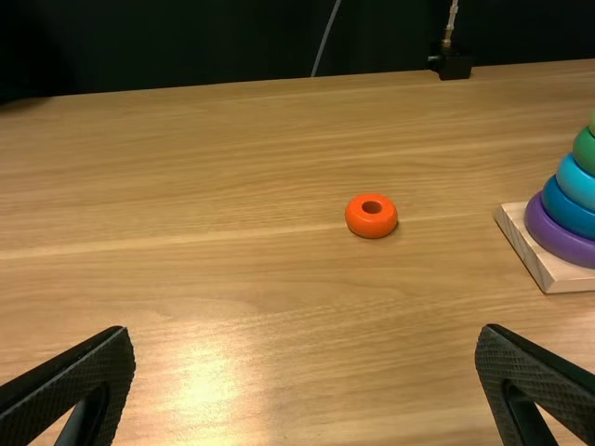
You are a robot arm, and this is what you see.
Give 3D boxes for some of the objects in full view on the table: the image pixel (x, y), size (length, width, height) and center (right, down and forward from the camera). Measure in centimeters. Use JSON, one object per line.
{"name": "orange ring", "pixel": [373, 216], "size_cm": [3.9, 3.8, 2.0], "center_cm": [6.0, -0.2, 30.4]}

